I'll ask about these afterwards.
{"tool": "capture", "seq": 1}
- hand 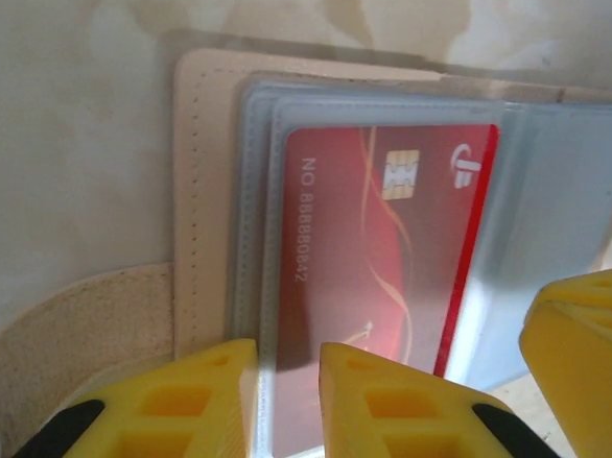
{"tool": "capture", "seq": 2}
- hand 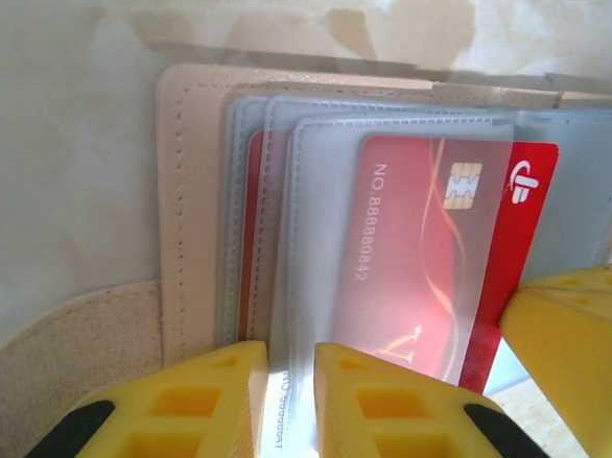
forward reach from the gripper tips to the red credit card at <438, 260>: 1.7 centimeters
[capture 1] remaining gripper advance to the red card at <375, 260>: 1.5 centimeters
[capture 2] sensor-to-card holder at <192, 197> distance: 8.0 centimeters
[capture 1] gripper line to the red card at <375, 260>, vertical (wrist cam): 1.8 centimeters up
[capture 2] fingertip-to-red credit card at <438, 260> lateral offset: 3.7 centimeters right
